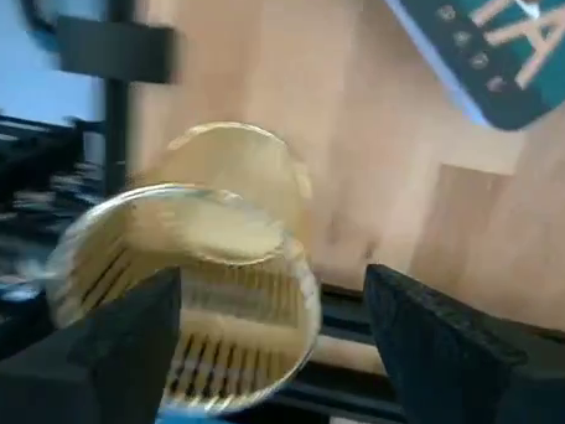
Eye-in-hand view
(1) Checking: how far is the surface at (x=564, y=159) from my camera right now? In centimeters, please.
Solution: 20.6
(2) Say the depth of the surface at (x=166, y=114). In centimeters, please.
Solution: 20.5
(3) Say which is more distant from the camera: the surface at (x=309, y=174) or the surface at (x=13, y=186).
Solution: surface at (x=13, y=186)
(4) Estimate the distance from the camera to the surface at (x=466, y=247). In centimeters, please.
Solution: 22.6
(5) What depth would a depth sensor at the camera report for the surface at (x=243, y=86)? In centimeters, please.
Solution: 19.8
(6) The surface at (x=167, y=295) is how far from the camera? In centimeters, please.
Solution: 8.4
